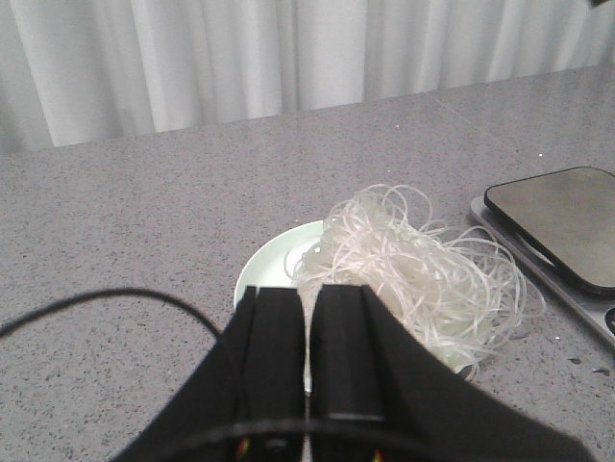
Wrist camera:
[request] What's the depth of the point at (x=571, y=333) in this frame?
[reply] Approximately 33.8 centimetres.
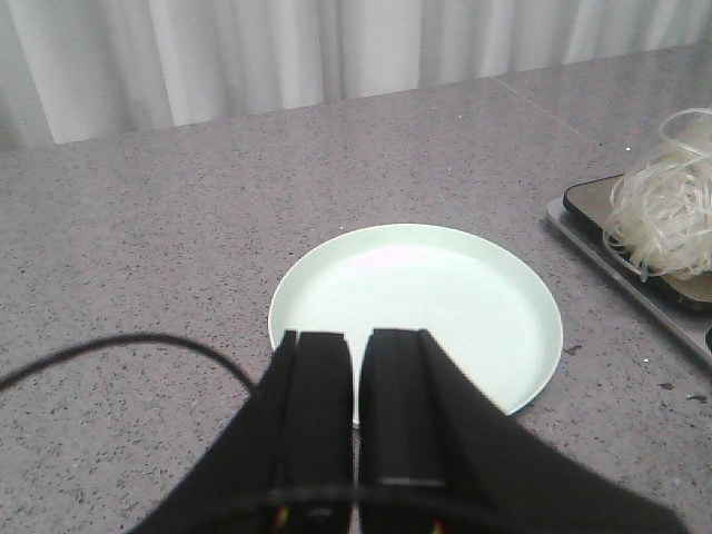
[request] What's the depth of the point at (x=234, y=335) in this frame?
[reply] Approximately 36.1 centimetres.
